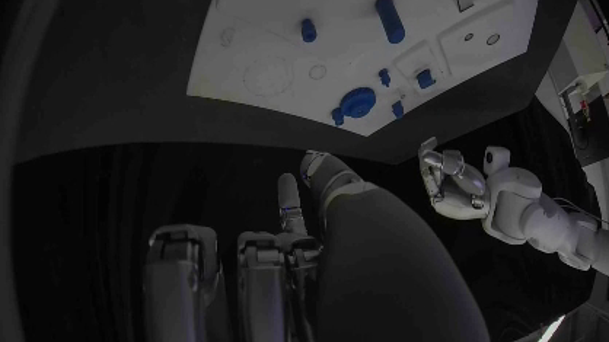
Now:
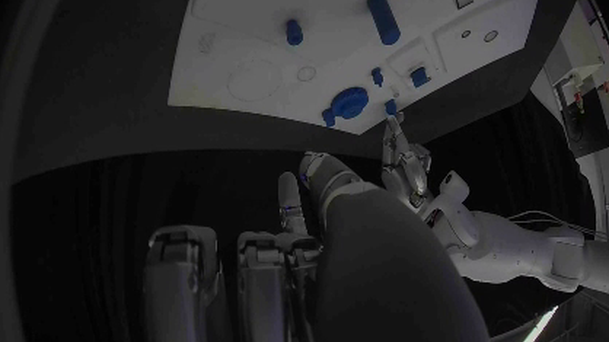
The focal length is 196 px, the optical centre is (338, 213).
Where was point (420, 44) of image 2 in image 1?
[425, 46]
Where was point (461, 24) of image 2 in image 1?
[463, 27]
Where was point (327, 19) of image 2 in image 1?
[338, 20]
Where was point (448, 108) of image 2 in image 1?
[453, 112]
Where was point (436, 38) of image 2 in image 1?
[440, 41]
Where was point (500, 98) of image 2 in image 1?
[505, 103]
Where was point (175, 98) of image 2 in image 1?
[194, 88]
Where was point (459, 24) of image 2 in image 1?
[462, 27]
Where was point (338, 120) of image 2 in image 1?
[347, 119]
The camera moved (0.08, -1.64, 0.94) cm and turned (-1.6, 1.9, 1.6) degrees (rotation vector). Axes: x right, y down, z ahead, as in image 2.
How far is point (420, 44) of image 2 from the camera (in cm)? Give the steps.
In image 1: (425, 46)
Lens distortion: too large to triangulate
Depth by eye ≈ 19.8 cm
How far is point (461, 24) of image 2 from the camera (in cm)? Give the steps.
In image 1: (463, 27)
Lens distortion: too large to triangulate
Depth by eye ≈ 16.6 cm
